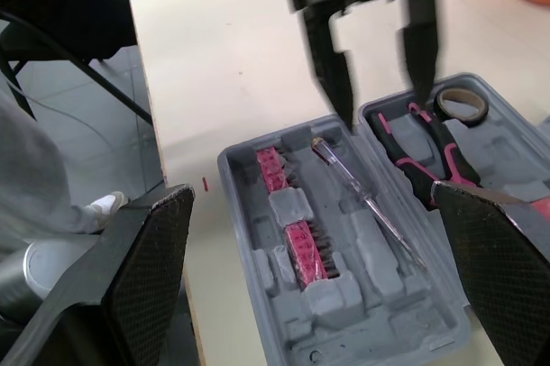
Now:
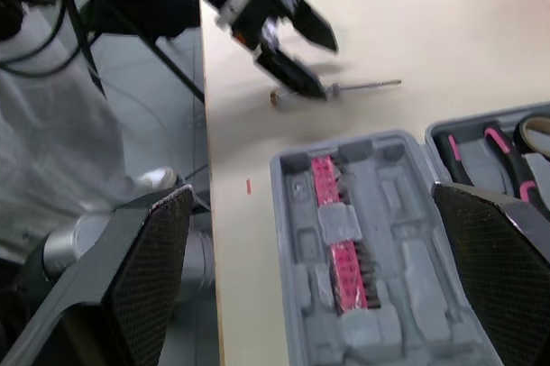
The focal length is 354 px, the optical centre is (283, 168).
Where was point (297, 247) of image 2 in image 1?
[255, 235]
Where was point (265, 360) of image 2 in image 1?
[238, 347]
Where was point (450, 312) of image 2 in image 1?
[401, 268]
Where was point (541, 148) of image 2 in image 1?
[457, 114]
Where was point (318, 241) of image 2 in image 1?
[273, 226]
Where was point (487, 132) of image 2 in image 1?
[410, 106]
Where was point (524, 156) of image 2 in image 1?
[444, 123]
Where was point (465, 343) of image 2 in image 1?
[417, 292]
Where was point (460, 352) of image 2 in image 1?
[413, 301]
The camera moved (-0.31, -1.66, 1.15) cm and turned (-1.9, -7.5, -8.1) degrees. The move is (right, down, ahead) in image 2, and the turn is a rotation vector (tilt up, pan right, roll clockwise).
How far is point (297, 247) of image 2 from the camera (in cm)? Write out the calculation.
Same point in image 1: (255, 235)
Lens distortion: small
With the camera's turn undone = (255, 235) rotated by (1.9, 7.5, 8.1) degrees = (293, 221)
Parallax in y = 221 − 247 = -26 px
Pixels from centre = 221 − 168 = 53 px
Depth = (focal length × move down − pixels from centre × move ahead) / parallax = (354 × (-1.66) − 53 × 1.15) / (-26) = (-587.64 − 60.95) / (-26) = -648.59 / (-26) = 24.9 cm
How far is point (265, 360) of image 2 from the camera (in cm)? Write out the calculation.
Same point in image 1: (238, 347)
Lens distortion: small
With the camera's turn undone = (238, 347) rotated by (1.9, 7.5, 8.1) degrees = (262, 326)
Parallax in y = 326 − 360 = -34 px
Pixels from centre = 326 − 168 = 158 px
Depth = (focal length × move down − pixels from centre × move ahead) / parallax = (354 × (-1.66) − 158 × 1.15) / (-34) = (-587.64 − 181.7) / (-34) = -769.34 / (-34) = 22.6 cm
